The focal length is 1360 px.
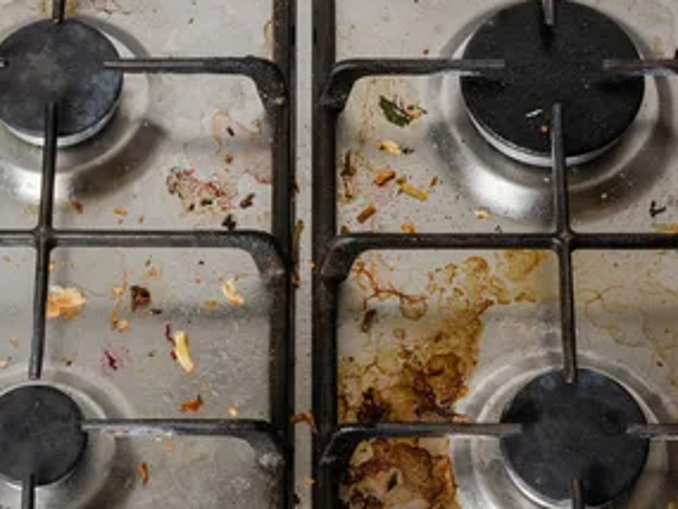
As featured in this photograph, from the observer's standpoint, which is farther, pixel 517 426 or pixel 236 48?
pixel 236 48

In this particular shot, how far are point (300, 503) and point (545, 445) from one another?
0.15m

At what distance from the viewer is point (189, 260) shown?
878 millimetres

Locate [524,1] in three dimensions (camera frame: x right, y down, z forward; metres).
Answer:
(0.13, -0.17, 0.95)

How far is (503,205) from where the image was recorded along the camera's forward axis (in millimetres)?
896

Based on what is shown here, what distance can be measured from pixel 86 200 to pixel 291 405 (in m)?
0.20

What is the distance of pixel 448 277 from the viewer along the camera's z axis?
0.88 metres

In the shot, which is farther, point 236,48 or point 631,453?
point 236,48

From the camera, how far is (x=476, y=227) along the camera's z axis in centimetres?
89

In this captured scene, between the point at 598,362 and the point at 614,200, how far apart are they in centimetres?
11

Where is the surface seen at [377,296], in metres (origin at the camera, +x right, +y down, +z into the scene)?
(0.02, 0.03, 0.87)

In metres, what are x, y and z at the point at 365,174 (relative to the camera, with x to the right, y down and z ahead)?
(0.02, -0.05, 0.90)

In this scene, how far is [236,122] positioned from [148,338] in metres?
0.16

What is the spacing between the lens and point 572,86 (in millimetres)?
888

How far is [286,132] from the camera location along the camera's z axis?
35.0 inches

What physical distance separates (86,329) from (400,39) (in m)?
0.30

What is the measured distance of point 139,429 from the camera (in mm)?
767

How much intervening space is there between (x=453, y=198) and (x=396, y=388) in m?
0.14

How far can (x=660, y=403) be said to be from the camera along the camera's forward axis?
2.77 feet

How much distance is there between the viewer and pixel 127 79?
919mm
